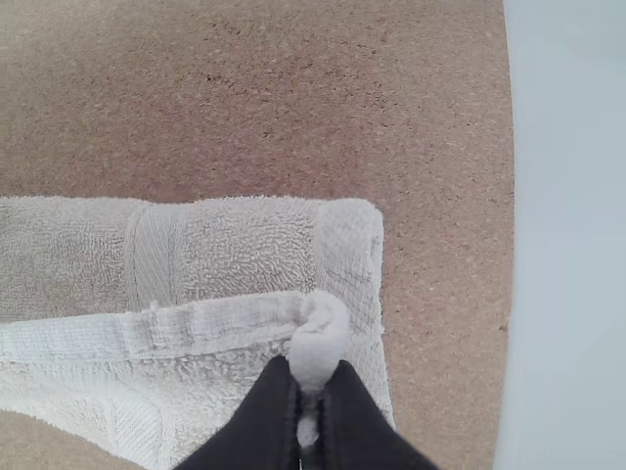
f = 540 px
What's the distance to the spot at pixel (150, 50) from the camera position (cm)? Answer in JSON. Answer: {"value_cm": 21.4}
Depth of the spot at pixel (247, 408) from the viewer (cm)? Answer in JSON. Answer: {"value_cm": 7.0}
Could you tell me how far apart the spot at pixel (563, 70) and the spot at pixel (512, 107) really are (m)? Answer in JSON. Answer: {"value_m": 0.039}
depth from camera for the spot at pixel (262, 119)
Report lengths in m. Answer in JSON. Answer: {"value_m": 0.214}
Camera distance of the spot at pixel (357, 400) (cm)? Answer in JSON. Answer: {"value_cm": 7.2}
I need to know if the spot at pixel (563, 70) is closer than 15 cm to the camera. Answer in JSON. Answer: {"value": false}
